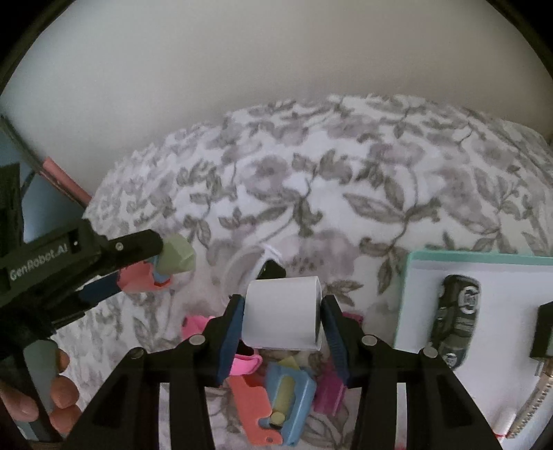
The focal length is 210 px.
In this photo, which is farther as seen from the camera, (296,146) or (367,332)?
(296,146)

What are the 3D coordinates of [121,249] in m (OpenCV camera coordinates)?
(-0.093, 0.003, 0.099)

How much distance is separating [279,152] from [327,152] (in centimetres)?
6.2

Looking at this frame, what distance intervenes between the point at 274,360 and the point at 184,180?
11.27 inches

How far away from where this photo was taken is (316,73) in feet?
0.94

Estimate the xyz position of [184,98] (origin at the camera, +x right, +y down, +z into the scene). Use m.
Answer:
(-0.221, -0.337, 0.371)

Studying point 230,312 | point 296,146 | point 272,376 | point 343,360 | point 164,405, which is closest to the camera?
point 343,360

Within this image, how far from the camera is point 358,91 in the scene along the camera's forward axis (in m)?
0.29

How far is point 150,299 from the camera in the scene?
22.2cm

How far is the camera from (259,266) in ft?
0.53

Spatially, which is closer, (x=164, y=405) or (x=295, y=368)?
(x=295, y=368)

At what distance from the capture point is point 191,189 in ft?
0.93

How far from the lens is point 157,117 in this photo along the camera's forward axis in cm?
42.5

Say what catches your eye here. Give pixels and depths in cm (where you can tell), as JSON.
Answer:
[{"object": "coral cutter", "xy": [254, 402], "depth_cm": 12.4}, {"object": "white paper roll", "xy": [282, 313], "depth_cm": 11.3}, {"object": "white watch band", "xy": [242, 263]}, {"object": "yellow-green slider", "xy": [289, 398], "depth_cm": 12.2}, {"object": "teal-edged white tray", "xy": [408, 294]}, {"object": "bedspread", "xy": [328, 173], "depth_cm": 21.4}]

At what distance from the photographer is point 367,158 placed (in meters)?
0.21

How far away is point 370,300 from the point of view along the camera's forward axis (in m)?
0.15

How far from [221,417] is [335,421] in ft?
0.33

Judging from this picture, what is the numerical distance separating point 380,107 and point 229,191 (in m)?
0.25
